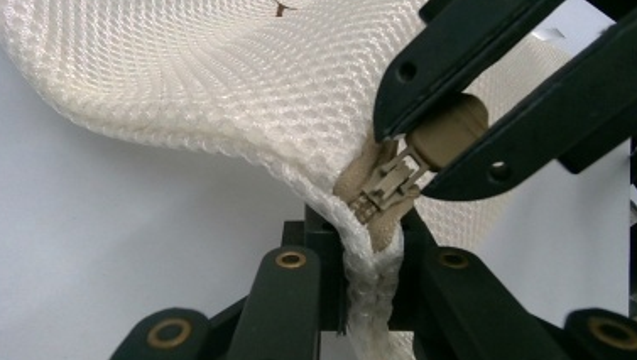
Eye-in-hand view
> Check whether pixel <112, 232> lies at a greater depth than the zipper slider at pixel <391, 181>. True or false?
True
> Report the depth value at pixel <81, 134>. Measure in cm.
11.8
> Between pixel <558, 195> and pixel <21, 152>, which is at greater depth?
pixel <558, 195>
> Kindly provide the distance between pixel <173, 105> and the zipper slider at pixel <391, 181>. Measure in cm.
4.7
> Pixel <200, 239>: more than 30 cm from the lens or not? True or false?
False
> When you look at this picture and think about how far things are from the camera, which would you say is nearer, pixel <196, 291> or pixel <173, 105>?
pixel <173, 105>
